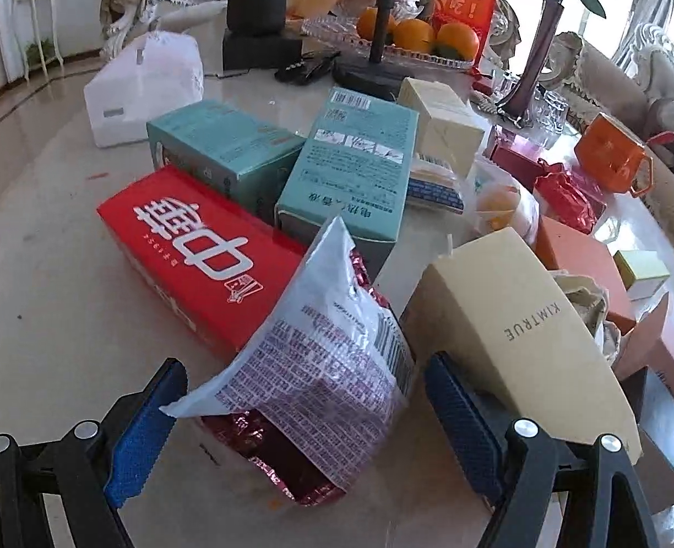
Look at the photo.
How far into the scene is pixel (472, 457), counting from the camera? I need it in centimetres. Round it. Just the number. 7
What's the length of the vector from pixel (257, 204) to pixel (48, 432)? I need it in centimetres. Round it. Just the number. 14
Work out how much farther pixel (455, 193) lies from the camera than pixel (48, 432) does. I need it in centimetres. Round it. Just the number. 11
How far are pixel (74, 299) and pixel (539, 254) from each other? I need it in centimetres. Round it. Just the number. 25
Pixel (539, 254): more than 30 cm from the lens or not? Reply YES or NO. NO
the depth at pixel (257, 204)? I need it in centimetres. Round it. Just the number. 14
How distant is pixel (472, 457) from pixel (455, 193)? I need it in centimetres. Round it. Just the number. 16
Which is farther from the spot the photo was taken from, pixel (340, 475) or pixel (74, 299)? pixel (74, 299)
